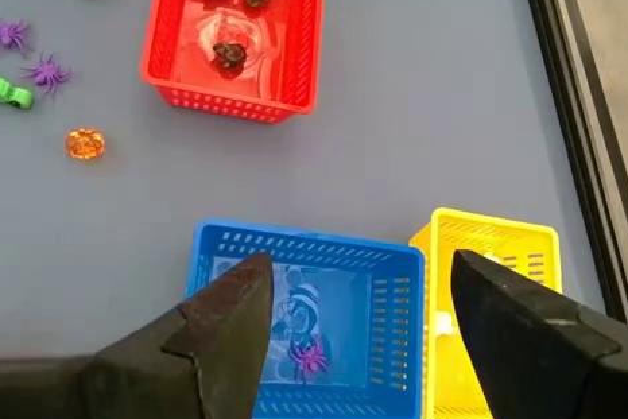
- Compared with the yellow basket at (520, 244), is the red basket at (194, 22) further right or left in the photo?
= left
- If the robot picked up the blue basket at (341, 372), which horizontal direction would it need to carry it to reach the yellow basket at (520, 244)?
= right
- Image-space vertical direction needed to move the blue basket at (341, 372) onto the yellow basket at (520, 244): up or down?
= up
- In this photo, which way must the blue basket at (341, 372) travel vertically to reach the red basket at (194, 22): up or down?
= up
